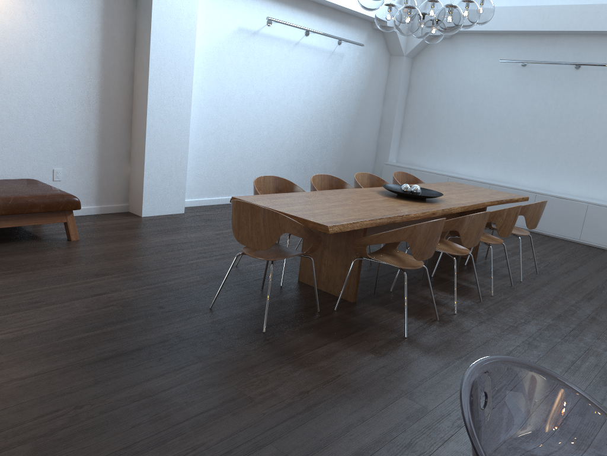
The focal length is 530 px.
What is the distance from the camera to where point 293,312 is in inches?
154

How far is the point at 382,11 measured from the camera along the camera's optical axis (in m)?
4.57

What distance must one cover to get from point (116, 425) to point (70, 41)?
4.39 metres

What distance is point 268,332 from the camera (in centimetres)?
352

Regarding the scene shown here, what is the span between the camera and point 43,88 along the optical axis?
530 cm

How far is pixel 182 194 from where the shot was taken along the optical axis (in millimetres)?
6527

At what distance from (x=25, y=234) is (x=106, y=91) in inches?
71.9

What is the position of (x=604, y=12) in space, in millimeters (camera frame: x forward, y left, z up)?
(7373, -4219, 3022)

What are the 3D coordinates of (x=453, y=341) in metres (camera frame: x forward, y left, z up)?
(3.74, -1.06, -0.80)

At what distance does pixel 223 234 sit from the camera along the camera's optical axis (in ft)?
19.1

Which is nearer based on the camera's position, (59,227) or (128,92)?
(59,227)

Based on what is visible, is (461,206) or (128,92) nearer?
(461,206)

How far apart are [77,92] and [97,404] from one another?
4.05m

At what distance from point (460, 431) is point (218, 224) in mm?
4180

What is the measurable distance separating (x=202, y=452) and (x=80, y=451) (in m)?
0.50

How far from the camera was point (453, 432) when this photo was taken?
264 cm

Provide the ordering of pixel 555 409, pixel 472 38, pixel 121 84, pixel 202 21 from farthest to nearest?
pixel 472 38, pixel 202 21, pixel 121 84, pixel 555 409

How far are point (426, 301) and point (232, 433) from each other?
2.50 meters

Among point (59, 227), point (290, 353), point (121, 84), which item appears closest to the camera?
point (290, 353)

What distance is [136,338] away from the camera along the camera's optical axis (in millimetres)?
3213

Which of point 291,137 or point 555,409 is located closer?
point 555,409

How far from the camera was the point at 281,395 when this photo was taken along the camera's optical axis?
2.78 metres

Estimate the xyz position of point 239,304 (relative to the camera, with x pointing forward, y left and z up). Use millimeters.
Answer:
(3934, 481, -570)
